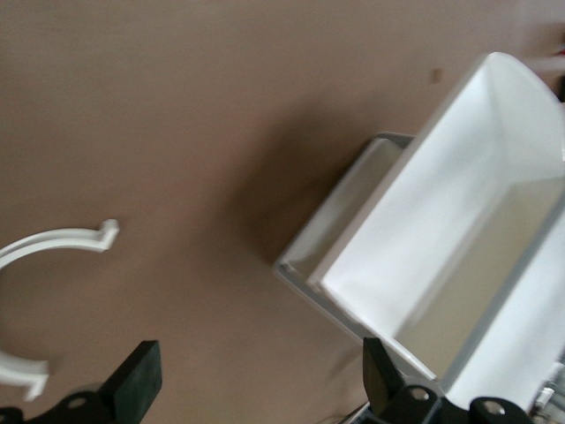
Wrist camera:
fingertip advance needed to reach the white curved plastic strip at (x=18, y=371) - 16.9 centimeters.
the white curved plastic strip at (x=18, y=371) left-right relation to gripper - Left.
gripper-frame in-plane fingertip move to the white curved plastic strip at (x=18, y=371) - Left 25.8 centimeters / down 11.0 centimeters.
